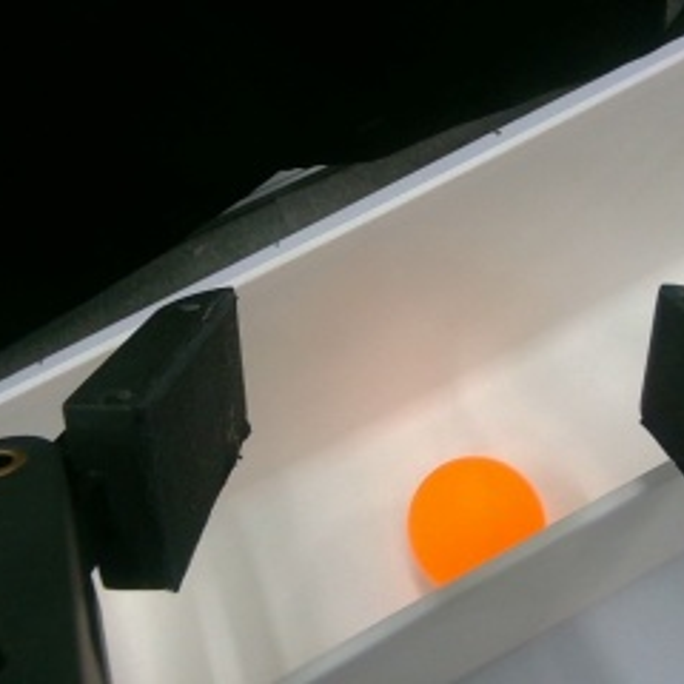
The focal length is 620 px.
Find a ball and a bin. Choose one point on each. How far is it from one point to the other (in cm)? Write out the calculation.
Ball: pixel (477, 520), depth ≈ 20.7 cm
Bin: pixel (597, 272), depth ≈ 22.3 cm
Difference across the image ≈ 9.6 cm
Depth difference = 22.3 − 20.7 = 1.6 cm
Total distance = √(difference across the image² + depth difference²) = √(9.6² + 1.6²) = 9.7 cm
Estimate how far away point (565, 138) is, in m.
0.175
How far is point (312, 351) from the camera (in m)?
0.192
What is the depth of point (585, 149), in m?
0.181
